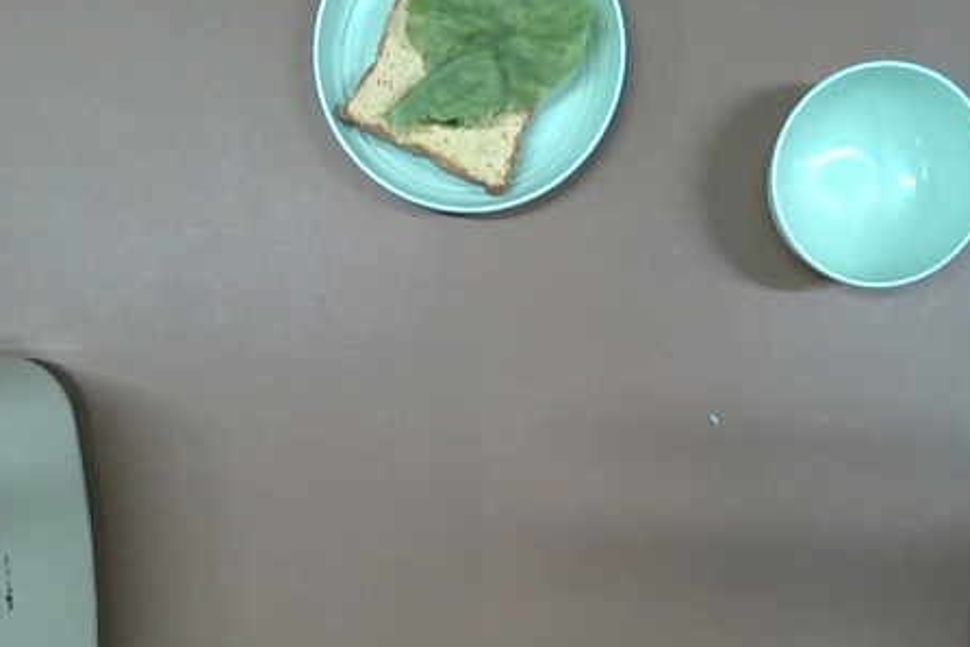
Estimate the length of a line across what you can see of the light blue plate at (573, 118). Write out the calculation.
Actual size ~ 20.1 cm
Opposite edges: (313, 51), (626, 51)
Apparent size = 626 - 313 = 313 px
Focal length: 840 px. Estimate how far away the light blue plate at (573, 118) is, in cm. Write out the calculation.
Depth = focal length * actual size / apparent size = 840 * 20.1 / 313 = 53.9 cm
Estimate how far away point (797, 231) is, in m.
0.546
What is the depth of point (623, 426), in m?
0.581
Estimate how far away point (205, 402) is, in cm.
58.3
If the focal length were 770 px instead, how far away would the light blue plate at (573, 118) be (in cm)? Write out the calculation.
Depth = focal length * actual size / apparent size = 770 * 20.1 / 313 = 49.4 cm
